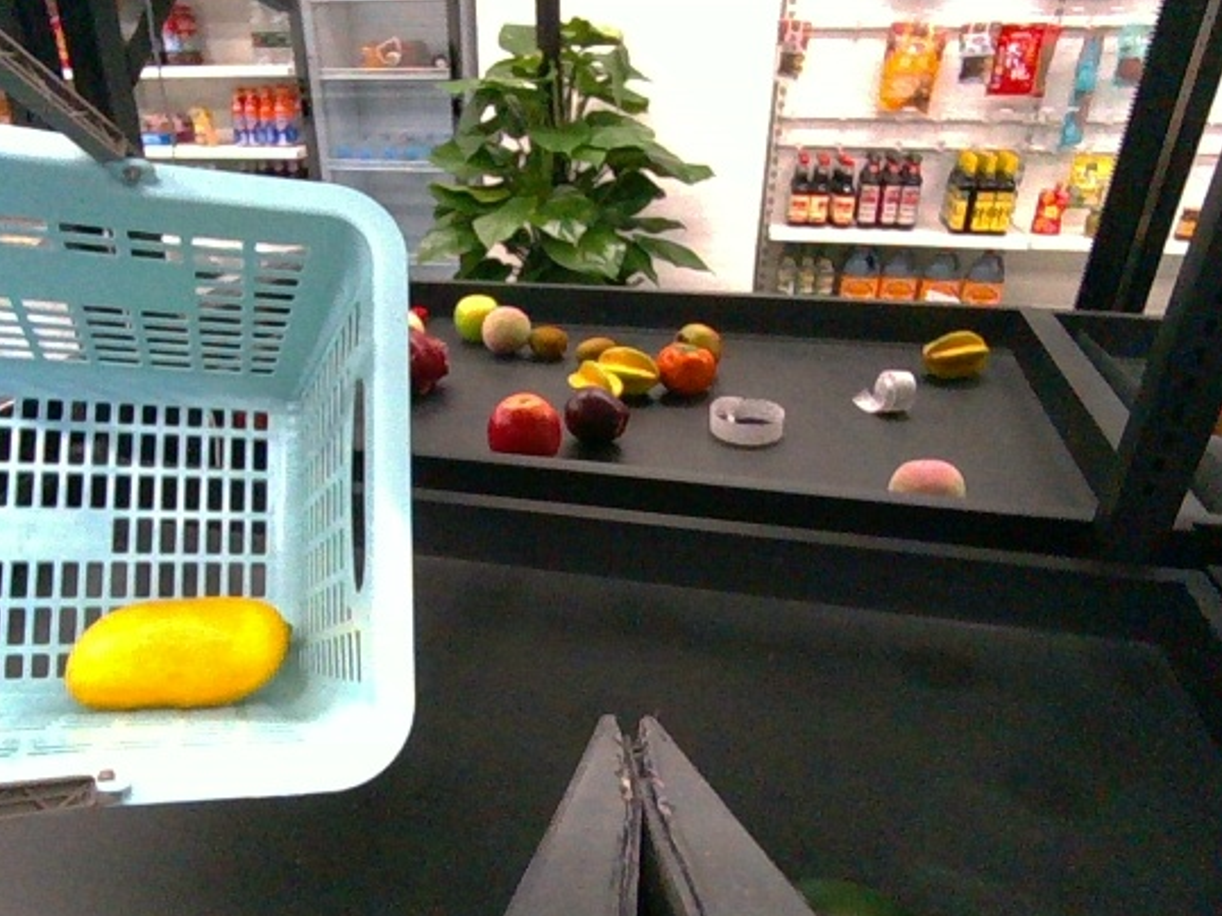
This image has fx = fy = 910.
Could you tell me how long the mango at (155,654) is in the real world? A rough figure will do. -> About 0.12 m, I think.
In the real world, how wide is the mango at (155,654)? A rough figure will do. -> Looks like 0.06 m.
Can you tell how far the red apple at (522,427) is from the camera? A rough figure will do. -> I'd say 1.11 m.
